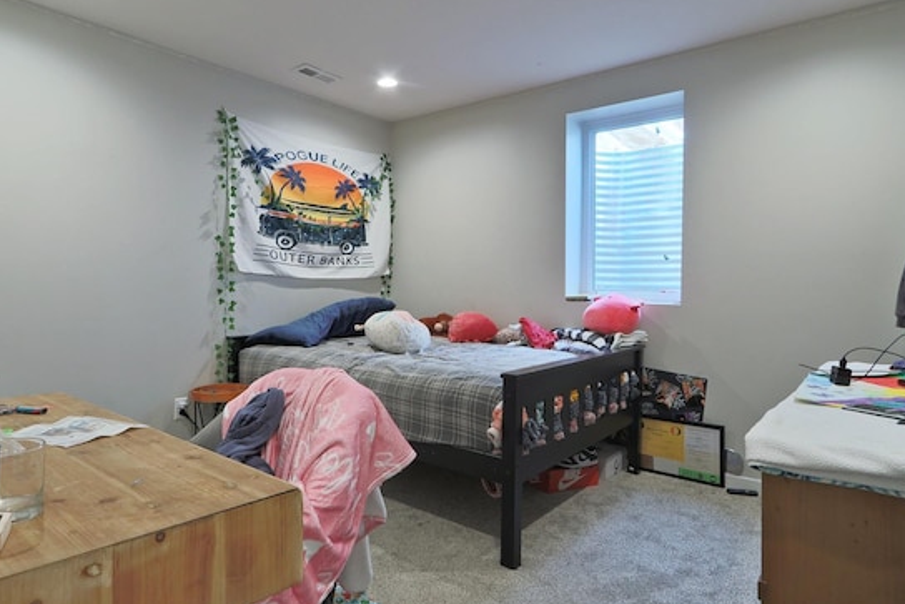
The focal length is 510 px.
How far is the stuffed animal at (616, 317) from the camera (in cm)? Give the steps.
Edge pixels: (582, 314), (641, 314)
True size ≈ 34.0 cm
Apparent size = 641 - 582 = 59 px
Depth = focal length × true size / apparent size = 510 × 34.0 / 59 = 293.9 cm
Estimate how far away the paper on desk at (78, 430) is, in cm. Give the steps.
Edge pixels: (11, 436), (145, 426)
True size ≈ 26.3 cm
Apparent size = √((145 - 11)² + (436 - 426)²) = 134 px
Depth = focal length × true size / apparent size = 510 × 26.3 / 134 = 100.1 cm
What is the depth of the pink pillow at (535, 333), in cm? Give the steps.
Edge pixels: (518, 322), (555, 342)
True size ≈ 26.1 cm
Apparent size = √((555 - 518)² + (342 - 322)²) = 42 px
Depth = focal length × true size / apparent size = 510 × 26.1 / 42 = 316.9 cm
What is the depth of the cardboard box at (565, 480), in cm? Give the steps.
Edge pixels: (530, 482), (599, 479)
True size ≈ 35.8 cm
Apparent size = √((599 - 530)² + (482 - 479)²) = 69 px
Depth = focal length × true size / apparent size = 510 × 35.8 / 69 = 264.6 cm
